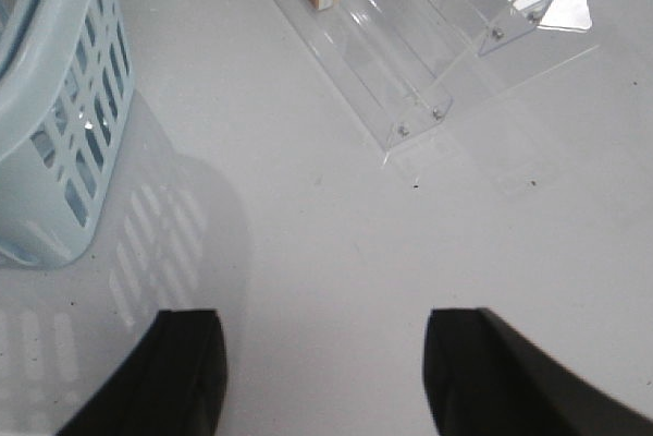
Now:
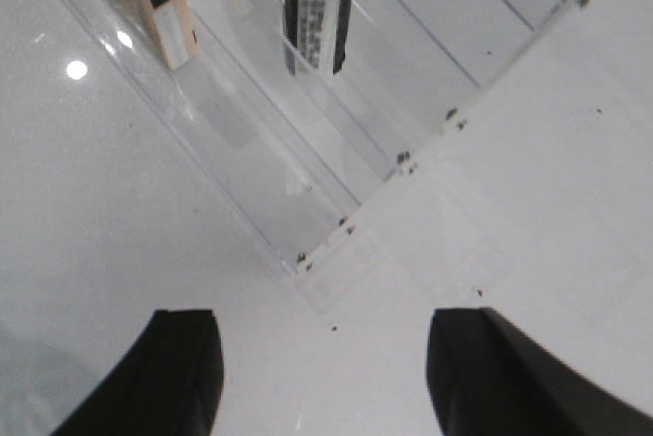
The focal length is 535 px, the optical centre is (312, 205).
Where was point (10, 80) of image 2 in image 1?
[205, 2]
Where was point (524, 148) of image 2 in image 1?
[576, 100]
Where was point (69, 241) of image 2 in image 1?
[227, 102]
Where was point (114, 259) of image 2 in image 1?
[257, 119]
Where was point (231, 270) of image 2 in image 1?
[340, 140]
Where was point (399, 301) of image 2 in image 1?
[468, 183]
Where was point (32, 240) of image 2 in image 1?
[202, 97]
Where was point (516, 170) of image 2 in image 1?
[569, 113]
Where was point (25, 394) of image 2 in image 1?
[180, 190]
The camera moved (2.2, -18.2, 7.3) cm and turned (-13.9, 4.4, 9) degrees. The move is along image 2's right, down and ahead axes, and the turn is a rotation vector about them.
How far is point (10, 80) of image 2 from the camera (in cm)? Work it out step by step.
Match in image 1: (205, 2)
Lens distortion: small
With the camera's turn undone = (205, 2) rotated by (13.9, -4.4, -9) degrees = (97, -144)
Parallax in y = -144 - 80 = -224 px
Pixels from centre = -144 - 205 = -349 px
Depth = (focal length × move down - pixels from centre × move ahead) / parallax = (535 × (-18.2) - (-349) × 7.3) / (-224) = (-9737 - (-2547.7)) / (-224) = -7189.3 / (-224) = 32.1 cm
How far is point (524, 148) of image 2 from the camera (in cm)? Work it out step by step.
Match in image 1: (576, 100)
Lens distortion: small
With the camera's turn undone = (576, 100) rotated by (13.9, -4.4, -9) degrees = (517, -78)
Parallax in y = -78 - 148 = -226 px
Pixels from centre = -78 - 205 = -283 px
Depth = (focal length × move down - pixels from centre × move ahead) / parallax = (535 × (-18.2) - (-283) × 7.3) / (-226) = (-9737 - (-2065.9)) / (-226) = -7671.1 / (-226) = 33.9 cm
